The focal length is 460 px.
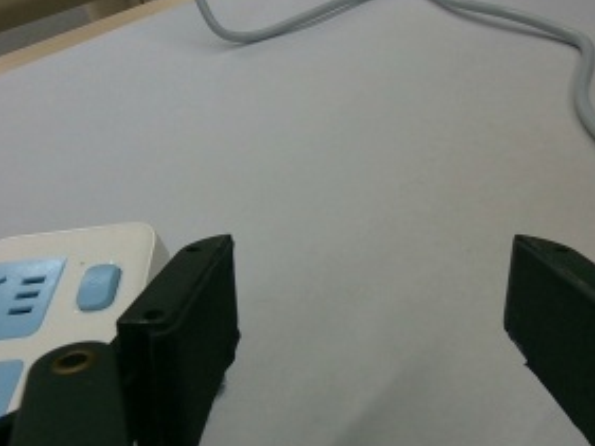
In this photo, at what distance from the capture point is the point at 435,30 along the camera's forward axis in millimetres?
341

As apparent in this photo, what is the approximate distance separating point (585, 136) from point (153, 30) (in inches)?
13.35

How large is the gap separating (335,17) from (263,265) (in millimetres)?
261

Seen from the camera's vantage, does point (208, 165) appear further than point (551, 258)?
Yes

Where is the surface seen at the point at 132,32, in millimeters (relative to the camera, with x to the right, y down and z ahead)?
(-138, -160, 401)

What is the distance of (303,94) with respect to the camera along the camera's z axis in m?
0.297

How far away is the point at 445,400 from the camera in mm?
147

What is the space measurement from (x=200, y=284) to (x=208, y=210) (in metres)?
0.152

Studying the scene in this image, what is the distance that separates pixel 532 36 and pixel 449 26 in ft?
0.198

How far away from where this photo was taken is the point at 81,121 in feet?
1.002

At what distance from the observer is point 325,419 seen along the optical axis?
0.149m

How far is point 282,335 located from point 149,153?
5.88 inches

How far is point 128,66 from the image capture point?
0.355 m

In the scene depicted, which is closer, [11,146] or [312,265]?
[312,265]

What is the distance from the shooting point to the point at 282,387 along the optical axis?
0.159 meters

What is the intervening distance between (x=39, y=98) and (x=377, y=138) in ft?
0.789

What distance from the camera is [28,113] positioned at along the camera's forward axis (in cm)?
32.1

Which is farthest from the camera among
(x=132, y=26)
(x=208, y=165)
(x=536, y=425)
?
(x=132, y=26)

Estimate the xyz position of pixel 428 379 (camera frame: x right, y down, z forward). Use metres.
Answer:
(0.045, 0.054, 0.153)

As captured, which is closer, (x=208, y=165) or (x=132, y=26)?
(x=208, y=165)

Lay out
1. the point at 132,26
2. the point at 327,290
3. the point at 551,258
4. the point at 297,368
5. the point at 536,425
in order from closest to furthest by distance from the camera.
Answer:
the point at 551,258
the point at 536,425
the point at 297,368
the point at 327,290
the point at 132,26

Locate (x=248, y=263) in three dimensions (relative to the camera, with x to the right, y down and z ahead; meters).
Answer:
(-0.021, 0.018, 0.202)

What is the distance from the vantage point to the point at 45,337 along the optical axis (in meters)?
0.151
